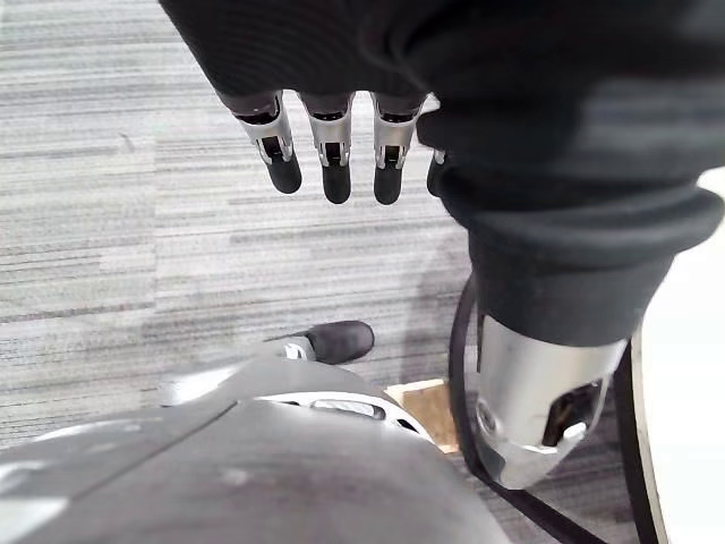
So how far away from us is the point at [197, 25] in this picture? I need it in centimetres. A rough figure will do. Roughly 7 centimetres from the viewpoint.
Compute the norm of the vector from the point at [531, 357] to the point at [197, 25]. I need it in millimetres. ~99 millimetres
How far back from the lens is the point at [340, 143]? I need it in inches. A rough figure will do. Estimated at 6 inches.
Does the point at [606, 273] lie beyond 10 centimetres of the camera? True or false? false
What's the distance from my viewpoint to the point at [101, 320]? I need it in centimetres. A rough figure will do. 53 centimetres from the camera.
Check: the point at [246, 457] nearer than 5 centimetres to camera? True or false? false
